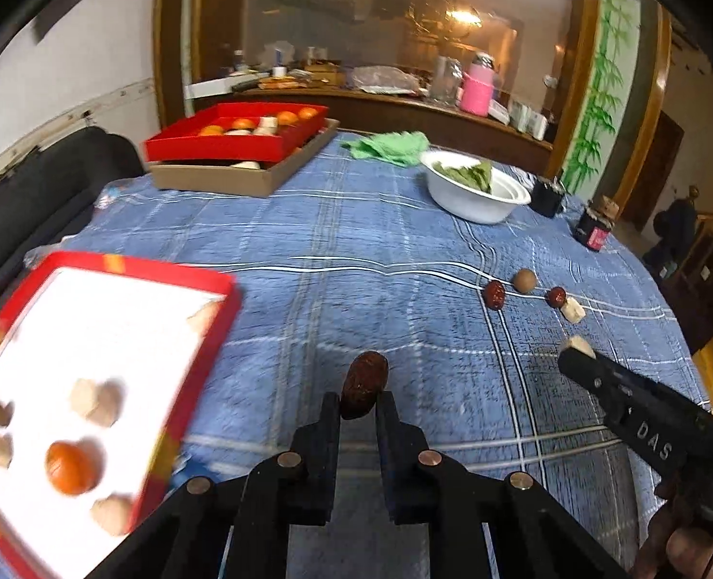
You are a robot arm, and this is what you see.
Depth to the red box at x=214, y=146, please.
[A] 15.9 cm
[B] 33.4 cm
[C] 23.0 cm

[B] 33.4 cm

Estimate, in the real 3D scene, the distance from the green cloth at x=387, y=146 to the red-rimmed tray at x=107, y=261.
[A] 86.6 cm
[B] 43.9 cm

[B] 43.9 cm

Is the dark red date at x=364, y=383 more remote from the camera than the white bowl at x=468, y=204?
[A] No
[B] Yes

[A] No

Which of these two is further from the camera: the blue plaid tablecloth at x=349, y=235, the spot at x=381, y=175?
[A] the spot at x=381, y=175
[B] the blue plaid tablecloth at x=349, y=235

[A] the spot at x=381, y=175

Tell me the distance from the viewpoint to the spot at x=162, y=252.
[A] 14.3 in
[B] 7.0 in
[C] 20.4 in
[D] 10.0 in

[D] 10.0 in

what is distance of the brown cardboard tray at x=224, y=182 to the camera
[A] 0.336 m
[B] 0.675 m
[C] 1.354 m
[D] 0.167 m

[A] 0.336 m

